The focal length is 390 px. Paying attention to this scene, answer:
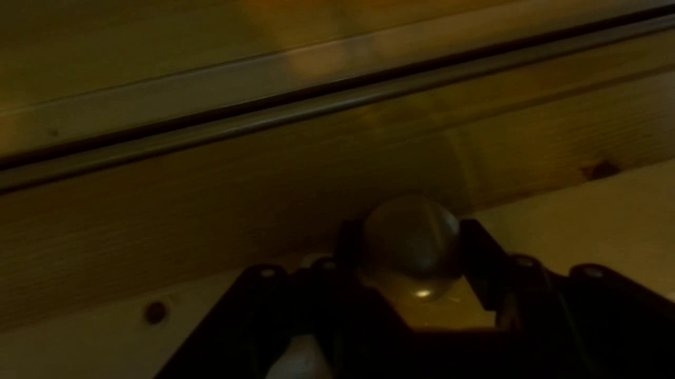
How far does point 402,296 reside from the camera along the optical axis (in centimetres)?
15.3

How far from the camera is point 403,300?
0.507ft
